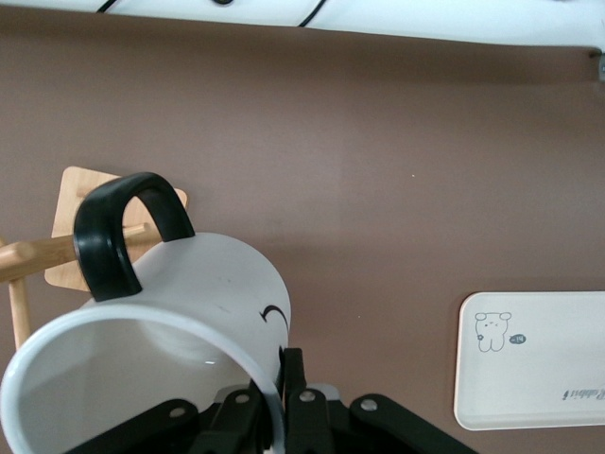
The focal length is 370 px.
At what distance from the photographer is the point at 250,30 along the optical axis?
1.625 ft

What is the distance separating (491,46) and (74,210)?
0.630 meters

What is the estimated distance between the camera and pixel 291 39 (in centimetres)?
50.2

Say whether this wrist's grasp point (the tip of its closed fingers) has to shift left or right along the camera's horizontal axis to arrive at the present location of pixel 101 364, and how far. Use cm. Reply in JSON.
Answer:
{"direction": "left", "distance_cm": 8.1}

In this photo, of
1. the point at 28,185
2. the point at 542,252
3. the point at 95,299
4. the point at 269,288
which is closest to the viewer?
the point at 95,299

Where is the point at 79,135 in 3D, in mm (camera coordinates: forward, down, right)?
(482, -127, -300)

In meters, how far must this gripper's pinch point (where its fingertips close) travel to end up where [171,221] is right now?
0.083

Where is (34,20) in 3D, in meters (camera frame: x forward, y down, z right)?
(0.467, -0.270, -0.347)

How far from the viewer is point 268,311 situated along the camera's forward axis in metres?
0.148

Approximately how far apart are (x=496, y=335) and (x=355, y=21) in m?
0.511

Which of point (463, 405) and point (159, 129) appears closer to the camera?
point (159, 129)

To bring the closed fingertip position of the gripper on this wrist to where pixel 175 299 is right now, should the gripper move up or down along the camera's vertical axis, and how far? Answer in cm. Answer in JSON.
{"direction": "up", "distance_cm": 4.1}

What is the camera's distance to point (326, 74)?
510mm

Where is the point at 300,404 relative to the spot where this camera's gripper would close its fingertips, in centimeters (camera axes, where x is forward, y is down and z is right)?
(-5.1, -0.8, 0.9)

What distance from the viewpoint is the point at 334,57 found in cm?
51.0

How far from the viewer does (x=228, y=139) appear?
1.648ft

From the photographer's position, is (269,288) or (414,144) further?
(414,144)

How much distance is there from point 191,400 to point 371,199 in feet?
1.296

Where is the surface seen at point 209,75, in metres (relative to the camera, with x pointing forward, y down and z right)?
(0.494, -0.211, -0.130)

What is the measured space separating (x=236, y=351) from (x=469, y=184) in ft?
1.690

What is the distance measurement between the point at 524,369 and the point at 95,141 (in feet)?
2.351

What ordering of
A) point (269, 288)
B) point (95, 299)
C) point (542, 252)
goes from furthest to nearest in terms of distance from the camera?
point (542, 252) > point (269, 288) > point (95, 299)

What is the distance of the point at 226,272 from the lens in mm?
146

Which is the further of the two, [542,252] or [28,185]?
[542,252]

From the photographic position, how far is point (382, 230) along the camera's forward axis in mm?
535

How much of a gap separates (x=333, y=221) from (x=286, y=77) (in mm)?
211

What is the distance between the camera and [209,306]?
119 millimetres
